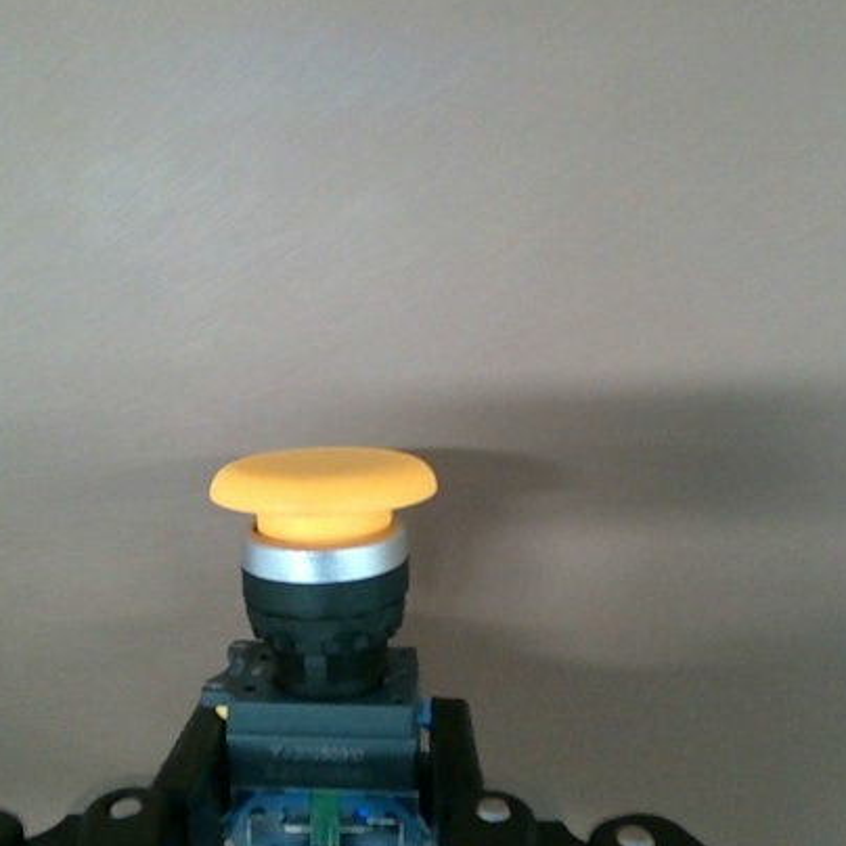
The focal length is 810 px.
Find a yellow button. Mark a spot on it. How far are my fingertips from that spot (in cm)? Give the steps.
Where the fingertips would meet: at (337, 744), depth ~ 16.4 cm
Yellow button: at (323, 497), depth ~ 12.6 cm
Ahead = object depth - fingertip depth = 12.6 - 16.4 = -3.8 cm
Right of the fingertips ~ 0.0 cm
Down from the fingertips ~ -5.2 cm
Total distance = sqrt(ahead**2 + right**2 + down**2) = sqrt((-3.8)**2 + 0.0**2 + (-5.2)**2) = 6.4 cm
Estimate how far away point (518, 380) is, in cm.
18.3
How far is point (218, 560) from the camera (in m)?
0.198
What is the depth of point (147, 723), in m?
0.207
